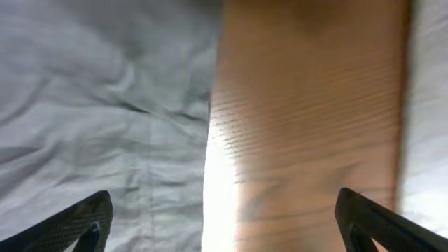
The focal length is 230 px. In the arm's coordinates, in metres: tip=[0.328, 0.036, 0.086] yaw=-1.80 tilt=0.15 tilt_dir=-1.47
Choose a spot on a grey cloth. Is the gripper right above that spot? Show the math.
Grey cloth: at (108, 60)
Going straight down, the gripper lands at: (205, 124)
Error right in the picture ≈ -0.066 m
Error up in the picture ≈ 0.051 m
Picture right, in the arm's axes = (cos(yaw), sin(yaw)) = (cos(-1.80), sin(-1.80)) = (-0.227, -0.974)
Picture up, in the arm's axes = (-sin(yaw), cos(yaw)) = (0.974, -0.227)
Move = error right · picture right + error up · picture up = -0.066 · (-0.227, -0.974) + 0.051 · (0.974, -0.227) = (0.065, 0.053) m
New position = tip + move = (0.328, 0.036) + (0.065, 0.053) = (0.393, 0.089) m
Length of the move = √(0.065² + 0.053²) = 0.084 m
Lined up (within 0.02 m)? 0.084 ≥ 0.02, so no
